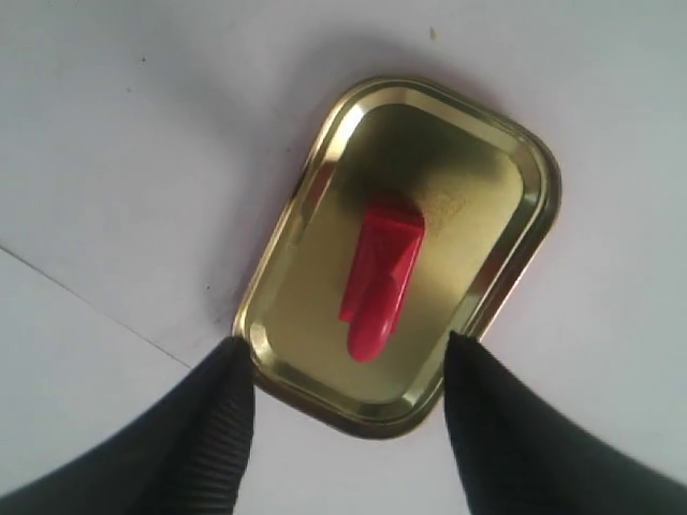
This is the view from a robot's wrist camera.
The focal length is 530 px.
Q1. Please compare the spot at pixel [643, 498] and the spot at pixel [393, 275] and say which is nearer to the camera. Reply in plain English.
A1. Measured from the camera, the closer of the spot at pixel [643, 498] and the spot at pixel [393, 275] is the spot at pixel [643, 498].

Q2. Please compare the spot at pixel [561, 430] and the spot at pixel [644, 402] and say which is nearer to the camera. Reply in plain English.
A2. Measured from the camera, the closer of the spot at pixel [561, 430] and the spot at pixel [644, 402] is the spot at pixel [561, 430].

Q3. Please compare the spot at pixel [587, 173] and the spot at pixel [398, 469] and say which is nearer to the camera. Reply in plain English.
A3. Measured from the camera, the closer of the spot at pixel [587, 173] and the spot at pixel [398, 469] is the spot at pixel [587, 173].

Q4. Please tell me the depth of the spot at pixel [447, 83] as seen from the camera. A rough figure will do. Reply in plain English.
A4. From where the picture was taken, the spot at pixel [447, 83] is about 18cm away.

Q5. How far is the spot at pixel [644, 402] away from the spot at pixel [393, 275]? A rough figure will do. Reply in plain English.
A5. A string stretched from the spot at pixel [644, 402] to the spot at pixel [393, 275] would measure 11cm.

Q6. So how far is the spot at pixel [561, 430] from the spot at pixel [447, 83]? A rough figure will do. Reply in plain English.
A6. The distance from the spot at pixel [561, 430] to the spot at pixel [447, 83] is 13cm.

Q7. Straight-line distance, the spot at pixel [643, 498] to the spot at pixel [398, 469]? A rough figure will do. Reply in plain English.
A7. distance from the spot at pixel [643, 498] to the spot at pixel [398, 469] is roughly 18cm

